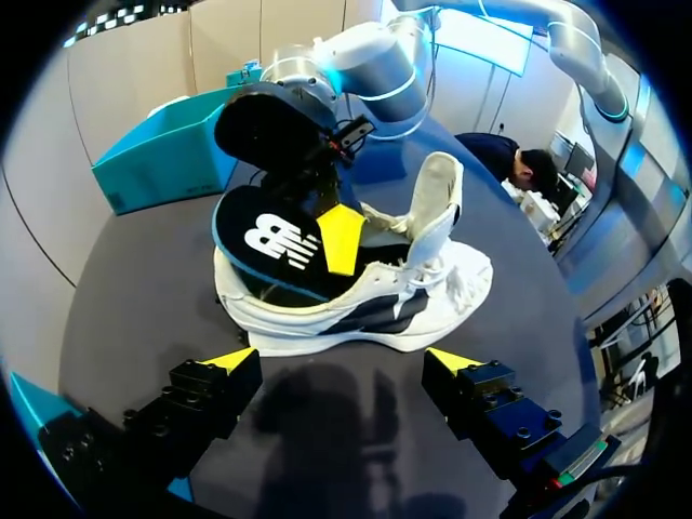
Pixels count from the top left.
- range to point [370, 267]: 0.15 metres.
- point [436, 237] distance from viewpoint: 0.12 metres.
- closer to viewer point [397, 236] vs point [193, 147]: Point [397, 236].
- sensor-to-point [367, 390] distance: 0.20 metres.
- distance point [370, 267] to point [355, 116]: 0.69 metres.
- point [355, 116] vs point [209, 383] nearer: Point [209, 383].
